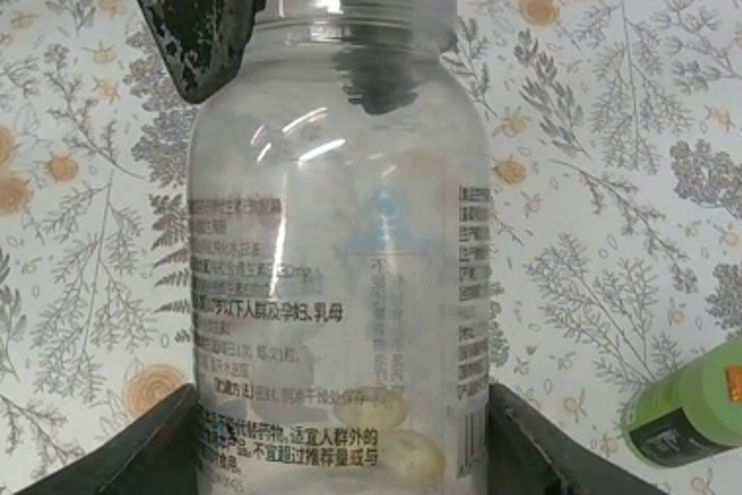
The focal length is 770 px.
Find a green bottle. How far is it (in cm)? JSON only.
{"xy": [729, 397], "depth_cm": 37.1}
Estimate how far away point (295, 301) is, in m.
0.110
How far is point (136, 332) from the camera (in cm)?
48.0
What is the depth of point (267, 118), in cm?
11.2
